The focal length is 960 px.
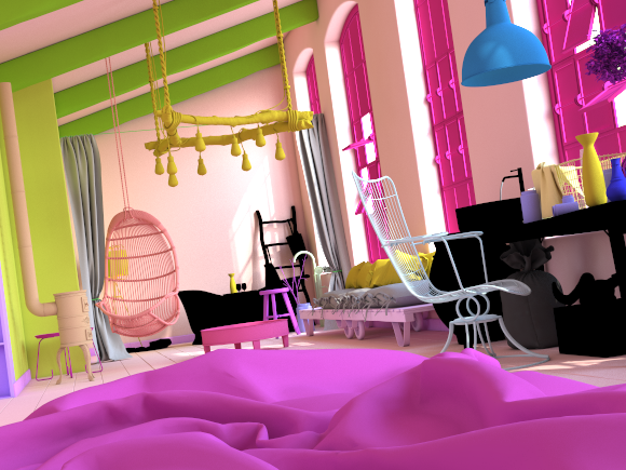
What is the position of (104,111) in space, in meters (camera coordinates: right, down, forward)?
(-2.93, -1.73, 13.29)

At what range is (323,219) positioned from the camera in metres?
12.1

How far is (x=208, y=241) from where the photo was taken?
13.7 metres

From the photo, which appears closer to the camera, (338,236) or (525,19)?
(525,19)

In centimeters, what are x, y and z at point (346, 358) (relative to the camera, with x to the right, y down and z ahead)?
(8, 28, 216)

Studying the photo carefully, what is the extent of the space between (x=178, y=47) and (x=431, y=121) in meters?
3.70

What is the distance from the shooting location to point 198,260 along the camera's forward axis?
13.6 metres

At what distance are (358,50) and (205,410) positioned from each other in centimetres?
1008

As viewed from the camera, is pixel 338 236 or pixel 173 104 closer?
pixel 338 236

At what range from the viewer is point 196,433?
4.21ft

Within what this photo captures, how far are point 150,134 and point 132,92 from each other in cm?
80

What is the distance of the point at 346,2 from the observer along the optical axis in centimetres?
1099

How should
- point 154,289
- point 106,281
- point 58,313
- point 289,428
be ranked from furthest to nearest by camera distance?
point 154,289 → point 106,281 → point 58,313 → point 289,428

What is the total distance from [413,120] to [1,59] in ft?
13.1

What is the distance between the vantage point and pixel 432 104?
30.7 ft

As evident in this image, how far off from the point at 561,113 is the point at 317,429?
19.4ft

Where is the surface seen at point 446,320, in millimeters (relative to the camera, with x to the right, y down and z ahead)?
(996, 644, 7302)

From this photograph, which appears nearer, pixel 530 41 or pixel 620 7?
pixel 530 41

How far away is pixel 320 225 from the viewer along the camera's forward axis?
12187mm

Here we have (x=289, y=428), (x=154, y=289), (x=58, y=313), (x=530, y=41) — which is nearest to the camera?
(x=289, y=428)

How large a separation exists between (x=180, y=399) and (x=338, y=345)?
24.3 ft

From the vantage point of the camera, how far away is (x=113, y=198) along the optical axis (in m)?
13.4

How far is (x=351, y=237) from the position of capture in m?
11.8
